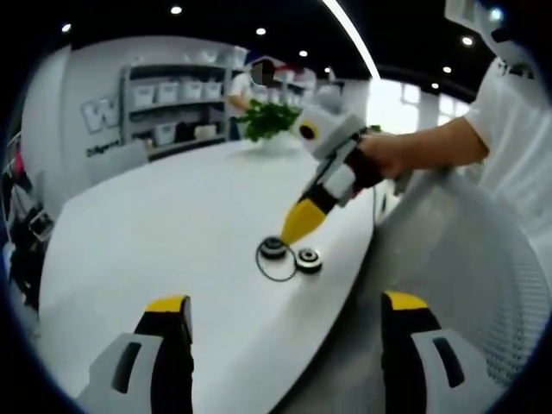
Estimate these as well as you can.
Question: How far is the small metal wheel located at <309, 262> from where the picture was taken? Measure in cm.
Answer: Roughly 25 centimeters.

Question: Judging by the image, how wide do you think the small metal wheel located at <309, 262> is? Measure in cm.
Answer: Roughly 3 centimeters.

